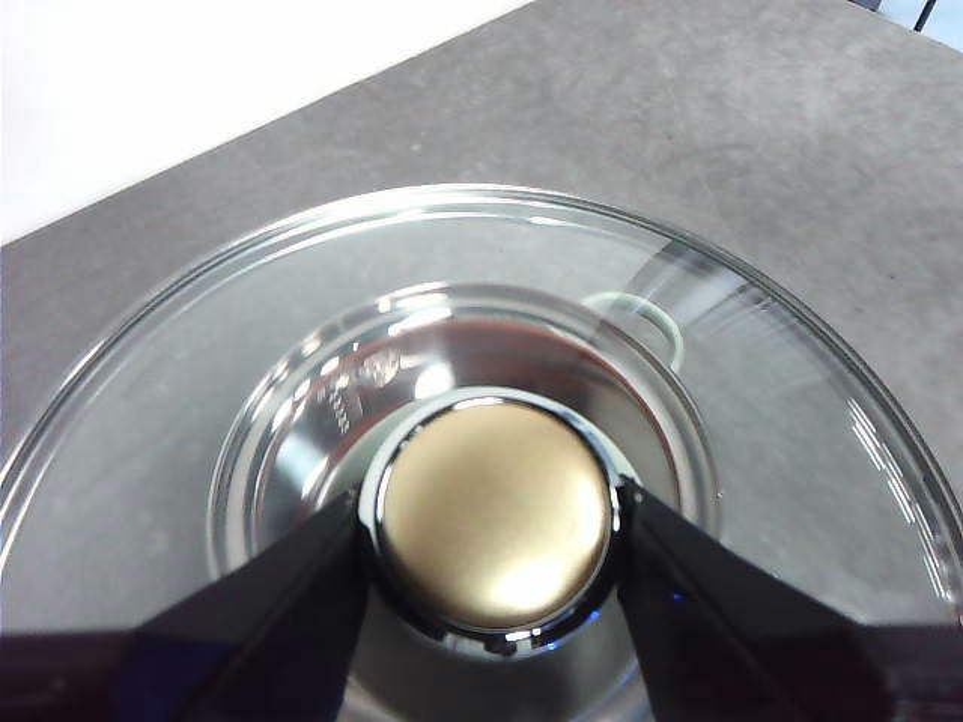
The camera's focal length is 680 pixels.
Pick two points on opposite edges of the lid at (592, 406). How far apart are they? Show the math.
Actual size ≈ 21.2 cm
Opposite edges: (49, 408), (895, 406)
Size in the image = √((895 - 49)² + (408 - 406)²) = 846 px
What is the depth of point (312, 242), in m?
0.20
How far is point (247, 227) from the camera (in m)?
0.62
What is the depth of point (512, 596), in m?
0.10
